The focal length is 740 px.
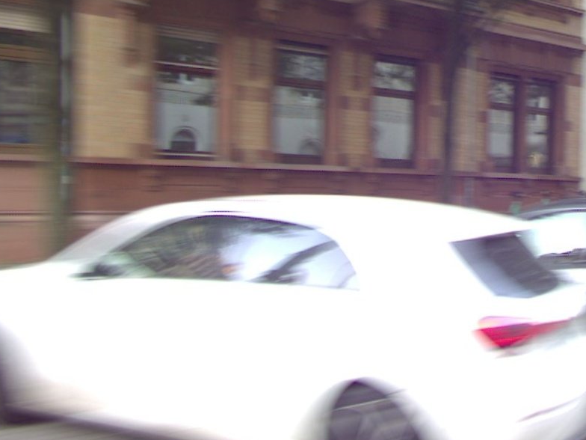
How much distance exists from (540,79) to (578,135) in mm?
1566

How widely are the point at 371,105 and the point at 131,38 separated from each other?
638cm

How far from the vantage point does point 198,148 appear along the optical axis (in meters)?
14.9

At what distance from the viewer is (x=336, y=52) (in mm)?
13457

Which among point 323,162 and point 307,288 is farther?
point 323,162

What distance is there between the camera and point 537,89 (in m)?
17.3

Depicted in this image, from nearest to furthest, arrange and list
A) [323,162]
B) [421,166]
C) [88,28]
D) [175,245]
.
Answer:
[175,245], [88,28], [323,162], [421,166]

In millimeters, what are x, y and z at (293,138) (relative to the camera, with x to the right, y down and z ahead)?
(61, -1977, 19002)

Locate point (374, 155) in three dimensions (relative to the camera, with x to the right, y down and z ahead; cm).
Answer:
(153, -116, 1376)

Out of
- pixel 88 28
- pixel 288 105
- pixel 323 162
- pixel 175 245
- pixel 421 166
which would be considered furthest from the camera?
pixel 288 105

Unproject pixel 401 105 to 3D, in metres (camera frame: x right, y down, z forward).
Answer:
(2.28, -2.33, 15.48)

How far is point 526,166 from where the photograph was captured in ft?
51.2

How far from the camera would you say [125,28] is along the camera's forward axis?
11.8 metres

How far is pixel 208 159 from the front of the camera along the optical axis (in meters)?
12.5

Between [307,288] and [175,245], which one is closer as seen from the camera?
[307,288]

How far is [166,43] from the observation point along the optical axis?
14398mm

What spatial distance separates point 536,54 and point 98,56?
903cm

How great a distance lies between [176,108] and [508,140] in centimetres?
806

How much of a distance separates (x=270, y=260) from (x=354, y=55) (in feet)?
33.6

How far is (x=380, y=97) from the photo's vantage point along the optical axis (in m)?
16.3

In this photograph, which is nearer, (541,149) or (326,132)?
(326,132)

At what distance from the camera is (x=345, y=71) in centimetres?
1351

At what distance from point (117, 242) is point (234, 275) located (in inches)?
34.6
